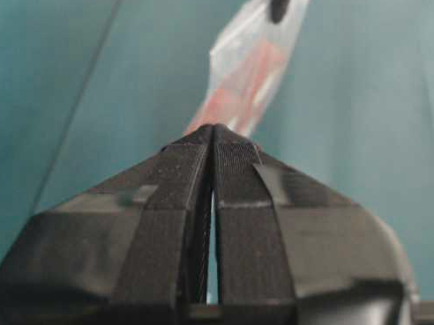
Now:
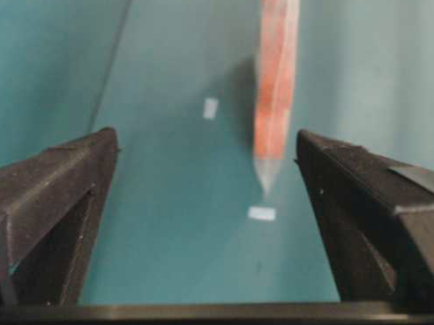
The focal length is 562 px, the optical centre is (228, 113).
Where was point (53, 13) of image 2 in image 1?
[11, 85]
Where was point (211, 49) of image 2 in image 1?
[161, 133]
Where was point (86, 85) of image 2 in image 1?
[36, 158]
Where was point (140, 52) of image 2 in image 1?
[93, 130]
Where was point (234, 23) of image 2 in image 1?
[185, 110]
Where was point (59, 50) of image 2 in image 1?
[13, 121]
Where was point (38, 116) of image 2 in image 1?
out of view
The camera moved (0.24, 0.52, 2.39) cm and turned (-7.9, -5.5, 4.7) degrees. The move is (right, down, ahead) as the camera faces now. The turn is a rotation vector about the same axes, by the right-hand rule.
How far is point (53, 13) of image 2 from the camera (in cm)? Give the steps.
Same point in image 1: (11, 85)
Lens distortion: small
Without the rotation = (11, 85) rotated by (7.9, 5.5, -4.7) degrees = (64, 24)
Parallax in x = 64 − 53 = 11 px
Pixels from centre = 64 − 228 = -164 px
Depth = (focal length × move right − pixels from centre × move ahead) ÷ parallax = (562 × 0.24 − (-164) × 2.39) ÷ 11 = (134.88 − (-391.96)) ÷ 11 = 526.84 ÷ 11 = 47.9 cm
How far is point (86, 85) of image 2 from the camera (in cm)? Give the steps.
Same point in image 1: (36, 158)
Lens distortion: small
Without the rotation = (36, 158) rotated by (7.9, 5.5, -4.7) degrees = (96, 93)
Parallax in x = 96 − 86 = 10 px
Pixels from centre = 96 − 228 = -132 px
Depth = (focal length × move right − pixels from centre × move ahead) ÷ parallax = (562 × 0.24 − (-132) × 2.39) ÷ 10 = (134.88 − (-315.48)) ÷ 10 = 450.36 ÷ 10 = 45.0 cm
